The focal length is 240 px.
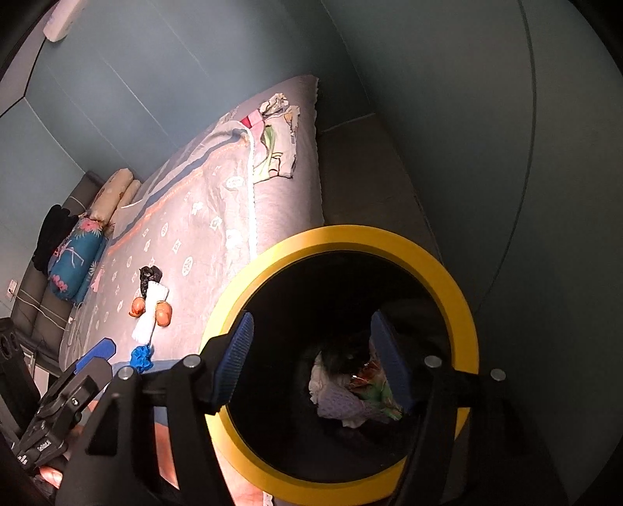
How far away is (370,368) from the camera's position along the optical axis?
0.335 meters

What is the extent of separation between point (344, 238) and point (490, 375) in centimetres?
19.4

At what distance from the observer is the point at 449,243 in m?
0.586

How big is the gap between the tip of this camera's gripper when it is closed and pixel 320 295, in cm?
18.3

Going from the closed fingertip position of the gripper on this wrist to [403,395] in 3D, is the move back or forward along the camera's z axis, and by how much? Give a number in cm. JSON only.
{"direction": "back", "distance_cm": 5.9}

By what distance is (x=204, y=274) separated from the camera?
0.438 m

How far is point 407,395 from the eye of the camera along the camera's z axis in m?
0.066

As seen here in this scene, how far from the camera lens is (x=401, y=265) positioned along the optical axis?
0.695 feet

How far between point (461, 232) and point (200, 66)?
1.735m

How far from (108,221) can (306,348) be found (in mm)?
1993

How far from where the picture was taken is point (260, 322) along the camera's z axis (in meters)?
0.294

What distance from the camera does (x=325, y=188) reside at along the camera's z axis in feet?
3.927

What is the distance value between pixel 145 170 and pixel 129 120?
54.4 cm

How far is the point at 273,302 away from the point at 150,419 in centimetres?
24.2

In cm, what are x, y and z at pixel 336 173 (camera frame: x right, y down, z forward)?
(12.0, -42.2, 122.8)

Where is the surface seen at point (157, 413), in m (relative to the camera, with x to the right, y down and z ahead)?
(-0.282, 0.292, 0.290)

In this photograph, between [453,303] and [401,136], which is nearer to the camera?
[453,303]

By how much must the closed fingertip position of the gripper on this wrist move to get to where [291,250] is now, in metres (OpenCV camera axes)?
(-0.025, -0.040, 0.138)

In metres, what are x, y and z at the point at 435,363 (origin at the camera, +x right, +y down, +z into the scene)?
(0.045, 0.041, 0.073)

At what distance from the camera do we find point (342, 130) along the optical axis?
1470mm

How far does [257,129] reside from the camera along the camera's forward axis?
715 mm

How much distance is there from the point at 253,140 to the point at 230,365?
710mm

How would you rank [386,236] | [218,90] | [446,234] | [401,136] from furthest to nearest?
[218,90], [401,136], [446,234], [386,236]

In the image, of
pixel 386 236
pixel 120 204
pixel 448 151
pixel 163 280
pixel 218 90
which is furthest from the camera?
pixel 120 204

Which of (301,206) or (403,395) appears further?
(301,206)

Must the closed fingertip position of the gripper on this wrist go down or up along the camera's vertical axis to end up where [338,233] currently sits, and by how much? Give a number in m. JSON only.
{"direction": "up", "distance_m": 0.057}

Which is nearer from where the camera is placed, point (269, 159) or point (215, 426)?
point (215, 426)
